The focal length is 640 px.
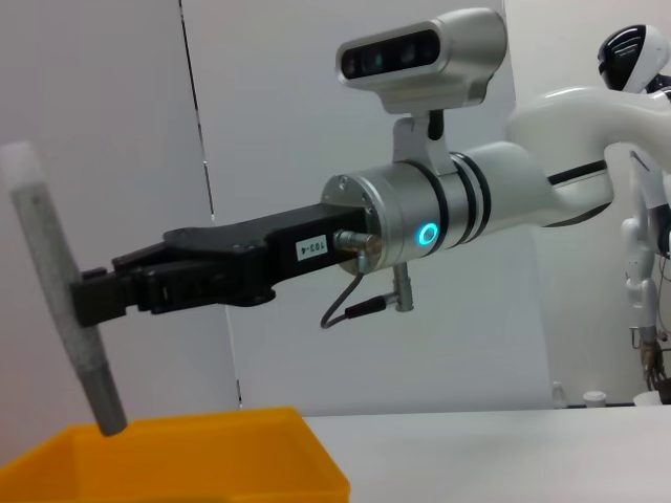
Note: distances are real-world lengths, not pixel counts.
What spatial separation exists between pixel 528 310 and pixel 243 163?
0.397m

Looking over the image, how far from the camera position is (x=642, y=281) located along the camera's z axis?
2.186 meters

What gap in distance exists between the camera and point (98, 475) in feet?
1.602

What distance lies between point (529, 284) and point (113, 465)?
492 mm

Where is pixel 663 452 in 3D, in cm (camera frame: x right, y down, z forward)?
(30.0, 17.8, 57.8)

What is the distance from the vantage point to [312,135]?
799 mm

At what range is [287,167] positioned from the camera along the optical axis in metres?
0.810

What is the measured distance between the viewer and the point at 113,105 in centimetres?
68.3

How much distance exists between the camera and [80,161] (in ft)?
2.031

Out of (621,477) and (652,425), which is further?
(652,425)

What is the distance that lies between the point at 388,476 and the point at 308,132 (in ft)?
1.373

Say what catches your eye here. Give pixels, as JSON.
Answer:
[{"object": "glue stick", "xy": [58, 293]}]

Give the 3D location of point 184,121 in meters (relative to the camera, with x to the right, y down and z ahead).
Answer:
(-0.183, -0.170, 0.812)

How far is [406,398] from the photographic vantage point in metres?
0.799

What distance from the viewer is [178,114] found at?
80.1cm

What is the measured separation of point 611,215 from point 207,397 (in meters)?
2.030

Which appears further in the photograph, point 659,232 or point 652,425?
point 659,232

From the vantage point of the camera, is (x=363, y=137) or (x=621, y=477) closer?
(x=621, y=477)
